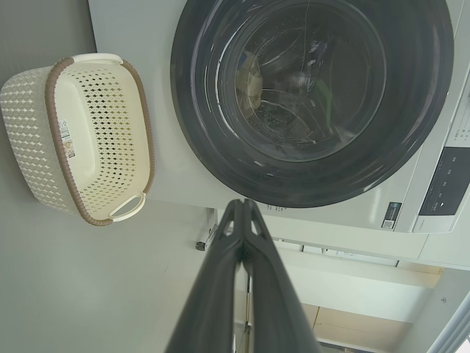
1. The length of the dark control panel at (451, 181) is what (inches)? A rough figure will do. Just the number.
6
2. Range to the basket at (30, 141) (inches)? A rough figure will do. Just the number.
12
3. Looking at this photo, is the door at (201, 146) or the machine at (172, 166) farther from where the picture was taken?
machine
